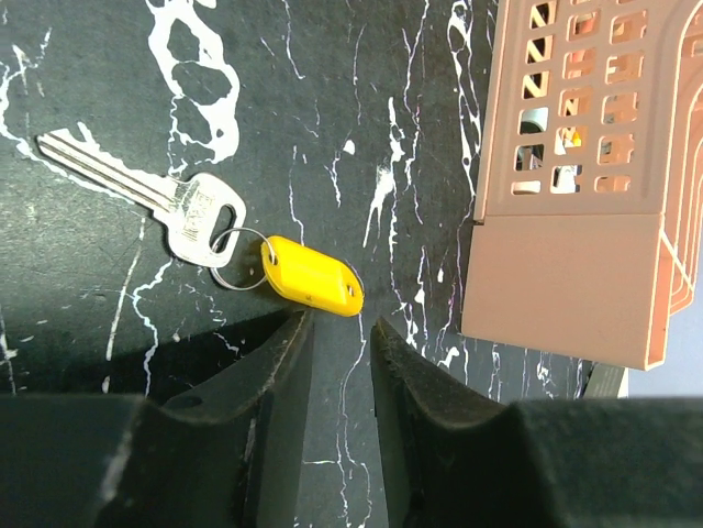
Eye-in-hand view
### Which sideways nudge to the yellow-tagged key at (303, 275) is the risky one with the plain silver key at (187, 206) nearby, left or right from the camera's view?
left

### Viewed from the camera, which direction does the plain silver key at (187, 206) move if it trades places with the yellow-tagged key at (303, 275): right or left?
right

